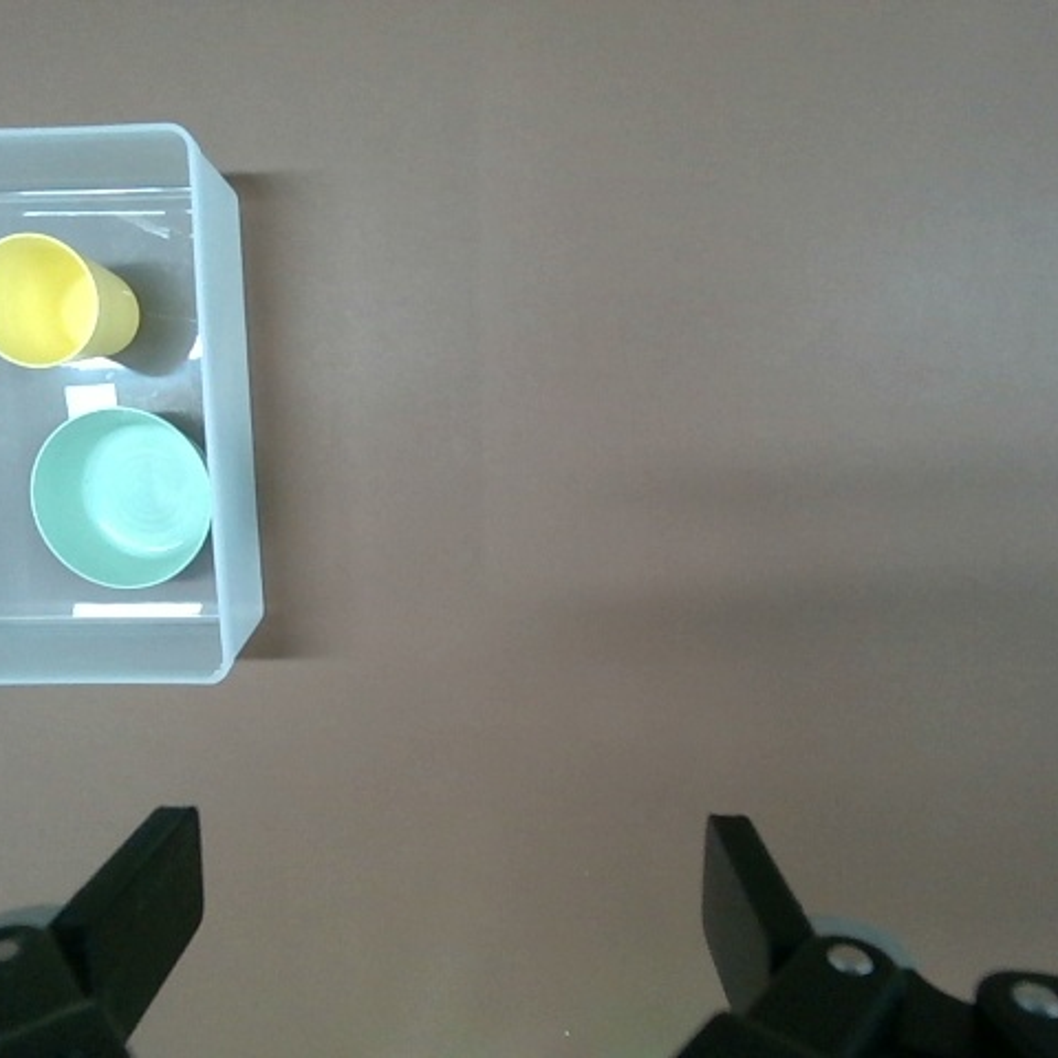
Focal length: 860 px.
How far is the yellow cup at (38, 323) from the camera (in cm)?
54.6
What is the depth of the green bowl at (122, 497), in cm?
57.2
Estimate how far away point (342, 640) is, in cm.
61.3
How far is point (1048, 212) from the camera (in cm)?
56.4
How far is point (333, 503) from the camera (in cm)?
59.9
